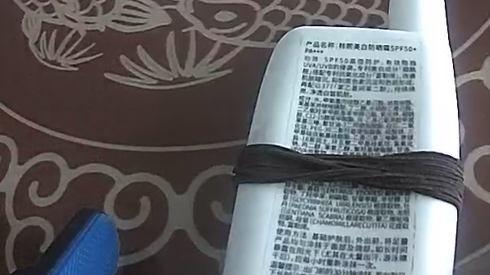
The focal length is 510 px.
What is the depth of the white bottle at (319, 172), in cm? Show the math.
Real size ≈ 5.0 cm
Opposite edges: (236, 163), (463, 189)
Apparent size = √((463 - 236)² + (189 - 163)²) = 228 px
Depth = focal length · real size / apparent size = 510 · 5.0 / 228 = 11.2 cm
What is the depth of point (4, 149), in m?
0.136
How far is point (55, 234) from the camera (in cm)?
11.9
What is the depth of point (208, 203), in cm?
12.4
